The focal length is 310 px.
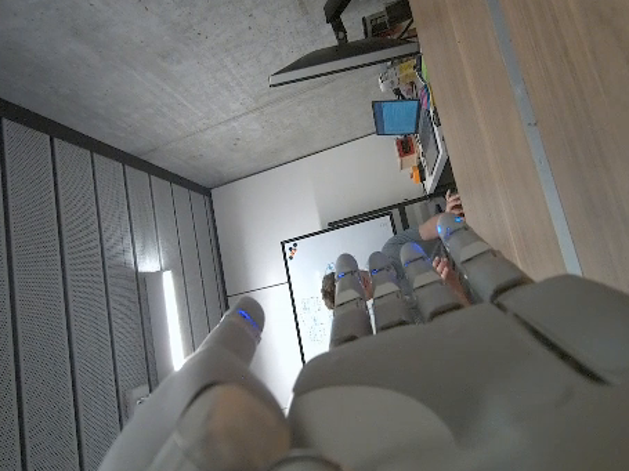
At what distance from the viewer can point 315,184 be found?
8.024ft

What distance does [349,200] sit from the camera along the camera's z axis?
2358 mm

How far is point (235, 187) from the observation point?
2616 millimetres

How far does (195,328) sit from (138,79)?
140.8 cm

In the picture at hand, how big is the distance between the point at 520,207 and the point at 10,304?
5.374 feet

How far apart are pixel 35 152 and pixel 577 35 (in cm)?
188.0

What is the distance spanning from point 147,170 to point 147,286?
72.4 centimetres

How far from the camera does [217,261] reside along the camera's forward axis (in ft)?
8.202

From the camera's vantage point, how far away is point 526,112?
24.0cm

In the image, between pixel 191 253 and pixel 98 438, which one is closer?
pixel 98 438

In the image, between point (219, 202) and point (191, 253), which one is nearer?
point (191, 253)

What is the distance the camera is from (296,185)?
2.483 meters

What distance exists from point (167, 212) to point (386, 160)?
1.606 m

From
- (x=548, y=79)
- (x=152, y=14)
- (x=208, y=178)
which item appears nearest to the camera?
(x=548, y=79)

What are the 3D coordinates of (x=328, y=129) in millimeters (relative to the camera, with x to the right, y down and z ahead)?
(93, -678, 2167)

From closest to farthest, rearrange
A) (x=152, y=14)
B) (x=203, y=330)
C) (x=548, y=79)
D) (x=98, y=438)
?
(x=548, y=79), (x=152, y=14), (x=98, y=438), (x=203, y=330)

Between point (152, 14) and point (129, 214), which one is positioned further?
point (129, 214)

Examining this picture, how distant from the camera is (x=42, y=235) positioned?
1.327 meters

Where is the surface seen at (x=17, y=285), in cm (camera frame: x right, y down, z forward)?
(-117.6, 18.3, 119.5)

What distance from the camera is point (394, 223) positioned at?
2031 mm

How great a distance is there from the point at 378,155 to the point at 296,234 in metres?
0.833

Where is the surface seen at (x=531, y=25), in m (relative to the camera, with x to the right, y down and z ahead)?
(0.143, -0.127, 0.209)

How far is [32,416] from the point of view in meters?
1.129
